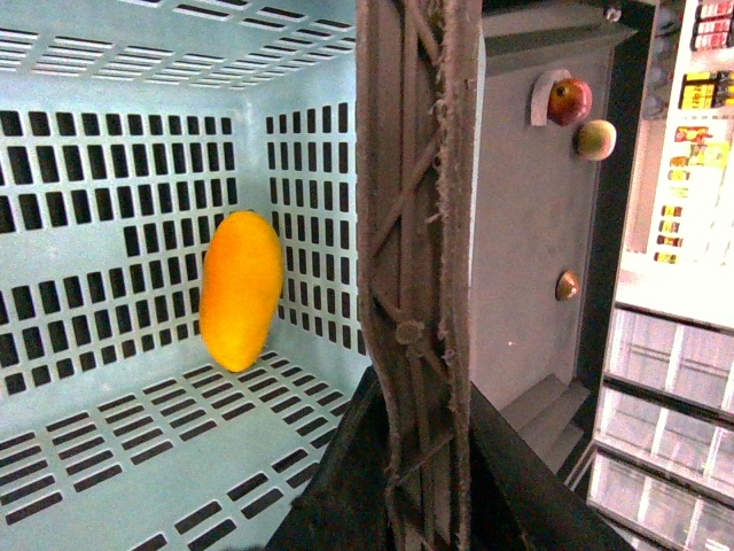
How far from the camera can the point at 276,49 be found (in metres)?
0.234

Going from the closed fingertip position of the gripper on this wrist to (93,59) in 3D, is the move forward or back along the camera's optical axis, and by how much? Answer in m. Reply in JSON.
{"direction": "forward", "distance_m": 0.118}

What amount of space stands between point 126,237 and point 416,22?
0.955ft

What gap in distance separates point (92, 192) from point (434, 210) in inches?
11.17

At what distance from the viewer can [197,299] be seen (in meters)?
0.362

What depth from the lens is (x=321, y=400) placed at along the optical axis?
0.321 m

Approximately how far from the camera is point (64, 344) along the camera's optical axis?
0.948ft

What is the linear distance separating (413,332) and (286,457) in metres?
0.230

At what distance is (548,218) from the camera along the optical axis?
3.191 ft

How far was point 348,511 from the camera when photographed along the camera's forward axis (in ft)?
0.204

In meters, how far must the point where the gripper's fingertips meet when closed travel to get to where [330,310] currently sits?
0.224

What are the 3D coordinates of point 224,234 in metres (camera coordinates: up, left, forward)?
(0.034, 0.102, 0.329)

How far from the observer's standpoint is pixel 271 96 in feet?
1.009

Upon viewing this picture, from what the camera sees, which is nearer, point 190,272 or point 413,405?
point 413,405

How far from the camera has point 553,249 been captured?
104.2 centimetres

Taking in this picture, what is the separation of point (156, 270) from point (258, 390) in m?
0.111

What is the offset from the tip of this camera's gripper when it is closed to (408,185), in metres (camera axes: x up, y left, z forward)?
(0.036, 0.002, -0.031)

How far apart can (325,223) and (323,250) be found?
0.019m

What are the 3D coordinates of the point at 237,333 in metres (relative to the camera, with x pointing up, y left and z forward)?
(-0.038, 0.095, 0.336)

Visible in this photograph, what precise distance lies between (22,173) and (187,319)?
138mm

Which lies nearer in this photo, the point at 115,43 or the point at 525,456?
the point at 525,456

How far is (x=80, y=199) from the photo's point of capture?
28.3 centimetres

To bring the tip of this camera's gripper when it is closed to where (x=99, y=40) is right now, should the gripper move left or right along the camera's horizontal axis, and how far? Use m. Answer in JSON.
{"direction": "left", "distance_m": 0.124}

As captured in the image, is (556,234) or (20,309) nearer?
(20,309)

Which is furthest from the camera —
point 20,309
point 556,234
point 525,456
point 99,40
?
point 556,234

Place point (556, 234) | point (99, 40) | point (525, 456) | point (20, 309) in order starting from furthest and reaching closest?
point (556, 234) → point (20, 309) → point (99, 40) → point (525, 456)

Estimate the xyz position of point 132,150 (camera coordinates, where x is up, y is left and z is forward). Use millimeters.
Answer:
(84, 151, 292)
